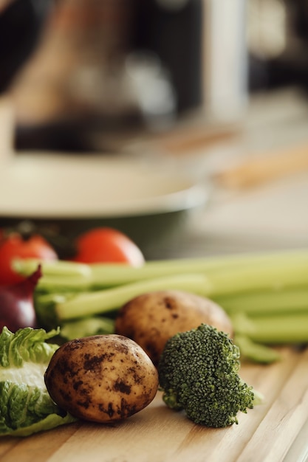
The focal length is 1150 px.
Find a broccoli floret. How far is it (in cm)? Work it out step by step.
Location: (204, 377)
Endpoints: (177, 333), (233, 423)
Size in pixels = √((233 − 177)² + (423 − 333)²) = 106 px
Real size ≈ 6.6 cm
Depth = focal length × real size ÷ size in pixels = 1150 × 6.6 ÷ 106 = 71.6 cm
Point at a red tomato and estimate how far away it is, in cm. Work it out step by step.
Location: (107, 248)
Endpoints: (75, 243), (141, 252)
Size in pixels = √((141 − 75)² + (252 − 243)²) = 67 px
Real size ≈ 5.4 cm
Depth = focal length × real size ÷ size in pixels = 1150 × 5.4 ÷ 67 = 92.7 cm
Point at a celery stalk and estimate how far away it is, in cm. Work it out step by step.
Location: (124, 296)
Endpoints: (55, 309), (205, 278)
Size in pixels = √((205 − 55)² + (309 − 278)²) = 153 px
Real size ≈ 11.1 cm
Depth = focal length × real size ÷ size in pixels = 1150 × 11.1 ÷ 153 = 83.4 cm
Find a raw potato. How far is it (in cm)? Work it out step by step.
Location: (167, 318)
Endpoints: (115, 325), (223, 311)
Size in pixels = √((223 − 115)² + (325 − 311)²) = 109 px
Real size ≈ 7.4 cm
Depth = focal length × real size ÷ size in pixels = 1150 × 7.4 ÷ 109 = 78.1 cm
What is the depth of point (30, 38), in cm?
118.7
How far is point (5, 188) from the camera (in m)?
1.149
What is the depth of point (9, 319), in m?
0.750
